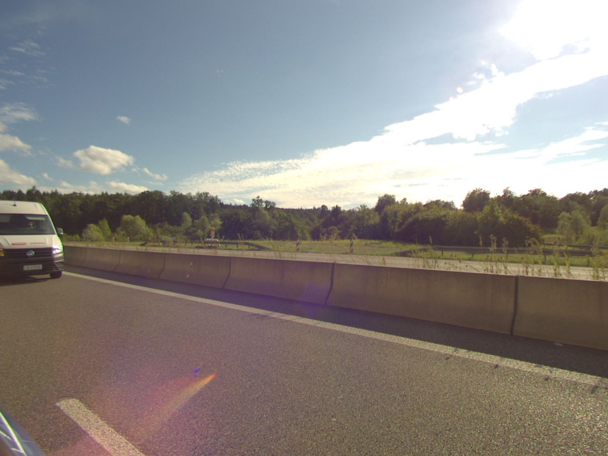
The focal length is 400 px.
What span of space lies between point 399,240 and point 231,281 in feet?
154

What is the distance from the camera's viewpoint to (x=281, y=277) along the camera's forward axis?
914cm

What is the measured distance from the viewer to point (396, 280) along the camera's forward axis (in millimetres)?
7030

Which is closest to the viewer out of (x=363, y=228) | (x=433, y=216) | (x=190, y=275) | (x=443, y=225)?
(x=190, y=275)

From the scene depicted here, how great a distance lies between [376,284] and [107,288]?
7.82m

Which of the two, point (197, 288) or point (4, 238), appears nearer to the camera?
point (197, 288)

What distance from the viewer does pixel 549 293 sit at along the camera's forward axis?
538 centimetres

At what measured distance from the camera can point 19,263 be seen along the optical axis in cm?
1344

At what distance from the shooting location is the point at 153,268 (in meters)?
13.4

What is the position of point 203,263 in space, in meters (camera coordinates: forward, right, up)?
(11.39, -2.75, -0.96)

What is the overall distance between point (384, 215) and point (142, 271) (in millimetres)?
47792

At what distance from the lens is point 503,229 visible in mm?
34111

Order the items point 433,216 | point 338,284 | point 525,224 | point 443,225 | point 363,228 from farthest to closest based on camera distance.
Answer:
point 363,228
point 433,216
point 443,225
point 525,224
point 338,284

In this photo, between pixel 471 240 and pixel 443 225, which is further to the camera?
pixel 443 225

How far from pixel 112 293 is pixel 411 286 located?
753 cm

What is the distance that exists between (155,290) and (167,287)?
648 millimetres

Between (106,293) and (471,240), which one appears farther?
(471,240)

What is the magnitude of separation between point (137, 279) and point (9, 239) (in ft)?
14.5

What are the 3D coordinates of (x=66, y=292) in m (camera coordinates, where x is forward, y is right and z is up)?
(10.59, -5.97, -1.58)

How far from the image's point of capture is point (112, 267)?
51.5 feet

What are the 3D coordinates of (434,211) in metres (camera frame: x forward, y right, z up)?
(49.26, 16.24, 2.01)

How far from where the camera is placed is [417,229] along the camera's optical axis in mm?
45907

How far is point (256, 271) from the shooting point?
9.78m
